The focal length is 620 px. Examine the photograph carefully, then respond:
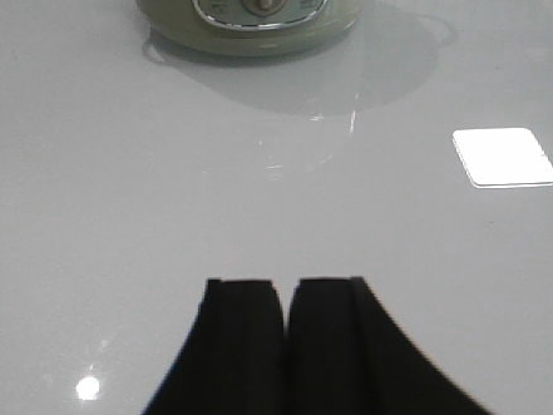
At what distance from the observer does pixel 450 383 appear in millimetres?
85

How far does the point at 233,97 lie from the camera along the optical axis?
0.562 m

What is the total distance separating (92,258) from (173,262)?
0.184ft

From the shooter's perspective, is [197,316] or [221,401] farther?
[197,316]

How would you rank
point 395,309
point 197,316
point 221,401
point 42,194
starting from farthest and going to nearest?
point 42,194 > point 395,309 > point 197,316 > point 221,401

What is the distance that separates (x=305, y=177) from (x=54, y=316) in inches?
7.89

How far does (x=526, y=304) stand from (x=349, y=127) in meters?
0.206

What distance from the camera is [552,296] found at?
15.57 inches

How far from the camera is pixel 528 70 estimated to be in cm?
59.7

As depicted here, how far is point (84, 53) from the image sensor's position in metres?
0.629

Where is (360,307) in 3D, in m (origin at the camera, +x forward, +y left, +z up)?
(0.106, -0.014, -0.017)

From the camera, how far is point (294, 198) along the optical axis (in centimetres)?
45.4

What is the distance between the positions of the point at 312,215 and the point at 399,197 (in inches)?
2.67

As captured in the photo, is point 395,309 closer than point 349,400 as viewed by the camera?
No

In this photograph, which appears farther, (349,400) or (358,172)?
(358,172)

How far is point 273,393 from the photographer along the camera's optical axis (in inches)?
3.46

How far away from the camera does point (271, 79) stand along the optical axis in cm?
58.7

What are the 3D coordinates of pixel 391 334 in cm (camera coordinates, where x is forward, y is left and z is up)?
(9.7, -1.8, -1.9)

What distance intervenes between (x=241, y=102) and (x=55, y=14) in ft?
0.946

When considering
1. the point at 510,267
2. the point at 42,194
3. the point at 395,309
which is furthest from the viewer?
the point at 42,194

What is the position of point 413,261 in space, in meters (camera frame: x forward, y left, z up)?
(0.412, -0.090, -0.035)

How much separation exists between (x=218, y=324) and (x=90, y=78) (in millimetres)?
540

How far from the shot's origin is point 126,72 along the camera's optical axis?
601 millimetres
